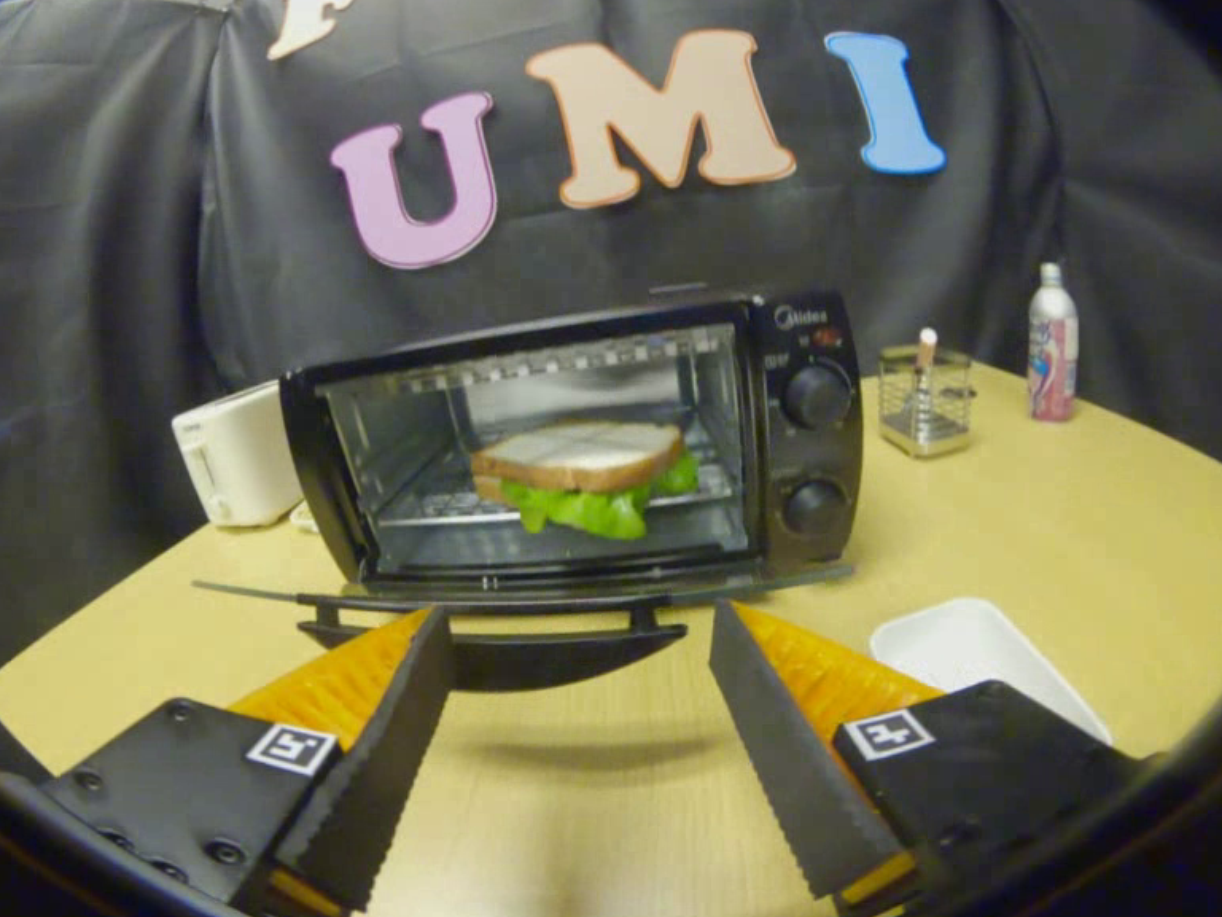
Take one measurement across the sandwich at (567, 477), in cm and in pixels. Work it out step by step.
Actual size ≈ 14.5 cm
Edge pixels: (474, 473), (698, 484)
Size in pixels = √((698 - 474)² + (484 - 473)²) = 224 px
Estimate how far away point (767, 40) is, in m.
0.55
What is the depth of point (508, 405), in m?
0.50
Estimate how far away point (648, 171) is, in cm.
66.3
